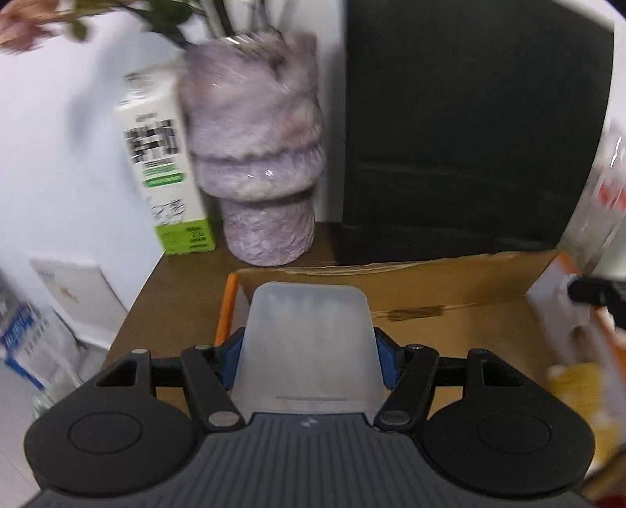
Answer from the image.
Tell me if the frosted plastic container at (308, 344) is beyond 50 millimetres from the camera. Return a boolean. true
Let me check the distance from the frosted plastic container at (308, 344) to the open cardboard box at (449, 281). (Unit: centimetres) 18.5 centimetres
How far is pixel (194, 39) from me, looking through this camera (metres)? 0.176 metres
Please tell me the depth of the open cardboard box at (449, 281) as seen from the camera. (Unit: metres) 0.247 metres
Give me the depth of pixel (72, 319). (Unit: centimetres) 83.4 centimetres
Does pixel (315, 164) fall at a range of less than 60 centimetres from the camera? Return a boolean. true
